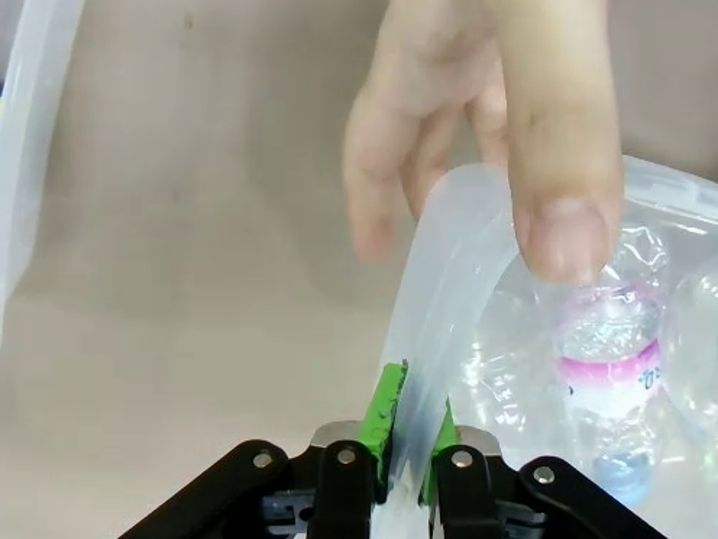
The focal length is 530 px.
For pixel (60, 509) versus pixel (196, 15), the deeper object is pixel (60, 509).
Seen from the camera, pixel (6, 345) lies at a depth of 10.8 inches.
The camera sees pixel (52, 254) at a depth of 10.4 inches.
The direct distance between pixel (196, 15) and pixel (52, 254) works out to 6.0 inches.
Of the two, pixel (316, 170) and pixel (365, 391), the one nearest the camera is pixel (316, 170).
In this image, the depth of pixel (177, 393) is roughly 12.0 inches.
The vector from pixel (316, 170) to pixel (177, 393) has a length of 6.3 inches.
